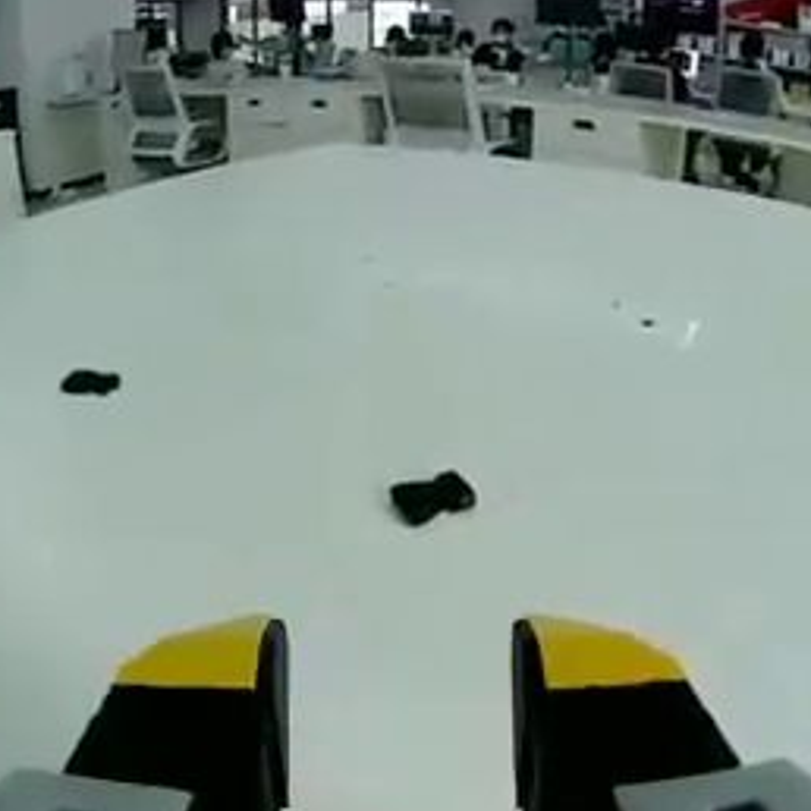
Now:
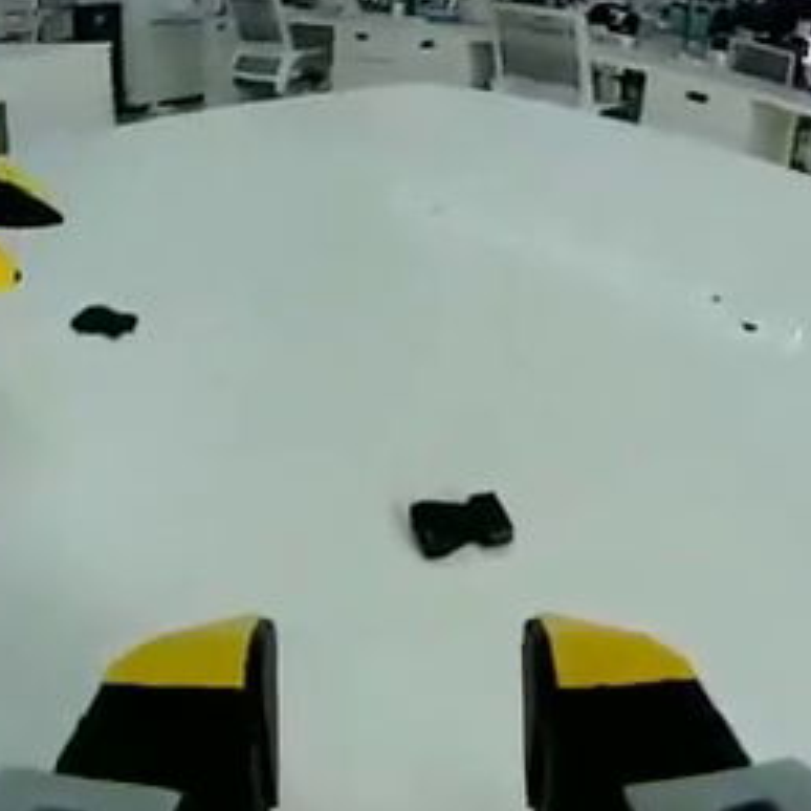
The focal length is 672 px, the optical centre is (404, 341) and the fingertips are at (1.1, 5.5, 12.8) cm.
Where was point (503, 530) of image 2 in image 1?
[466, 496]
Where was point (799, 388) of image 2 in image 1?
[714, 372]
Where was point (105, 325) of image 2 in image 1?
[92, 385]
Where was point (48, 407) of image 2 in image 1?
[43, 454]
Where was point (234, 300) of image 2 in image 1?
[199, 354]
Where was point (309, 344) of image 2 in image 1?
[274, 383]
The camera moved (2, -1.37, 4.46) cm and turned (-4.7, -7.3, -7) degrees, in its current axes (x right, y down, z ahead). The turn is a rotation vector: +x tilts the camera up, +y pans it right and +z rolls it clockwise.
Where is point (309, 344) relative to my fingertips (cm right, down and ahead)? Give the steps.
In image 1: (274, 383)
Lens distortion: small
Without the rotation = (274, 383) rotated by (4.7, 7.3, 7) degrees = (360, 317)
Parallax in x = 360 - 309 = 51 px
Pixels from centre = 360 - 404 = -44 px
Depth = (focal length * move right - pixels from centre * move ahead) / parallax = (672 * 2 - (-44) * 4.46) / 51 = (1344 - (-196.24)) / 51 = 1540.24 / 51 = 30.2 cm
Right of the camera = (x - centre x) * depth / focal length = (309 - 404) * 30.2 / 672 = -4.3 cm
Down from the camera = (y - centre y) * depth / focal length = (344 - 341) * 30.2 / 672 = 0.1 cm
From the fingertips = (right, down, depth) - fingertips = (-4.3, 0.1, 30.2) - (1.1, 5.5, 12.8) = (-5.4, -5.4, 17.4) cm
Is that point where the fingertips would close? no
